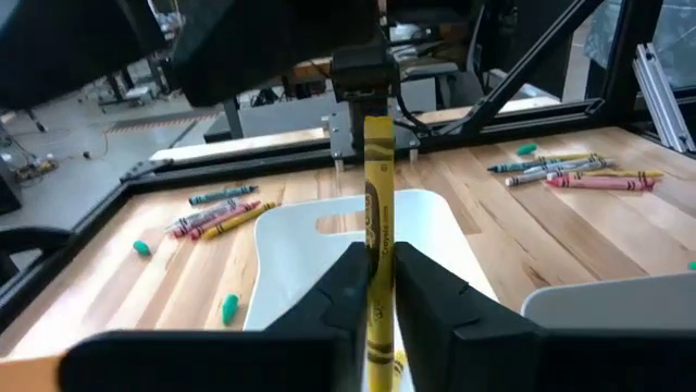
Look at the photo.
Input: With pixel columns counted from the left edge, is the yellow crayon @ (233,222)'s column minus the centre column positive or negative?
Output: negative
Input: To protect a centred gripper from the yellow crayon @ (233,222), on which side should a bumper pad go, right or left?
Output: left
